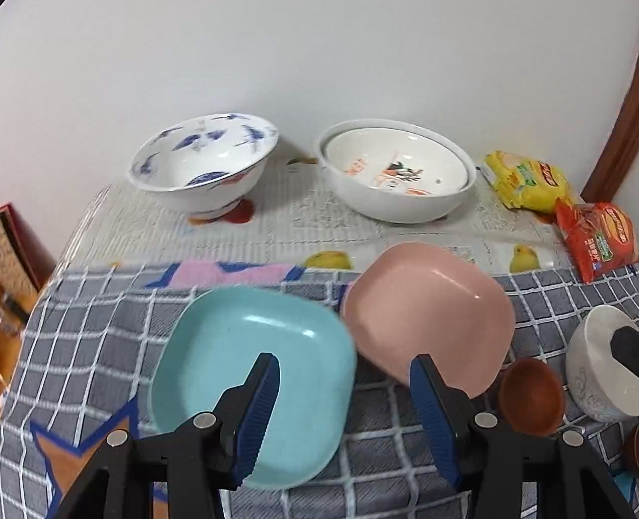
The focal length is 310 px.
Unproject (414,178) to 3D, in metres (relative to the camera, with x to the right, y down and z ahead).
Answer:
(0.128, -0.112, 0.400)

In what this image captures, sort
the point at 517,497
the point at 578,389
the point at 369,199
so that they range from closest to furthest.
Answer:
the point at 517,497, the point at 578,389, the point at 369,199

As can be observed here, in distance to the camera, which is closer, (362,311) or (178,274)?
(362,311)

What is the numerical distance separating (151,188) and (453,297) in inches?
12.41

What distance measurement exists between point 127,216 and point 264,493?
368 mm

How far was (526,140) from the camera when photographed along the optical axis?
1.443 feet

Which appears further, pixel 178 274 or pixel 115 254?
pixel 115 254

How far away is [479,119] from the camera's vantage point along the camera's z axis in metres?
0.418

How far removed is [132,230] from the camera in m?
0.343

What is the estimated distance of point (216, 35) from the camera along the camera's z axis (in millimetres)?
310

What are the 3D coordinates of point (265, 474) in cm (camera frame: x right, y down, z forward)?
(-3.9, 14.1, 16.7)

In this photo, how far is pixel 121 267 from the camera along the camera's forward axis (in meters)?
0.299

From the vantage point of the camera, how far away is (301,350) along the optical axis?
0.750 ft

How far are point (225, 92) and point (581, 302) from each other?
1.764 feet

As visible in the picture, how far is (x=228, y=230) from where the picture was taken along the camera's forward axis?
1.121ft

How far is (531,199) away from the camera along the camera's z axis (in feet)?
1.204

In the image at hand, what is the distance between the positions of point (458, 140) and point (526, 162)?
0.118 meters

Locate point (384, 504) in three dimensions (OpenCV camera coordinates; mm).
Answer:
(40, 161, 154)

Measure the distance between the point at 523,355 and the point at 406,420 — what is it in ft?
0.446

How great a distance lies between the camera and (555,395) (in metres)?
0.187

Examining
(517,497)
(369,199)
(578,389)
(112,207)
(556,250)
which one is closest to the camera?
(517,497)

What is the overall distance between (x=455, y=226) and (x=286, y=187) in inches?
8.77

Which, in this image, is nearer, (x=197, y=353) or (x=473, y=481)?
(x=473, y=481)
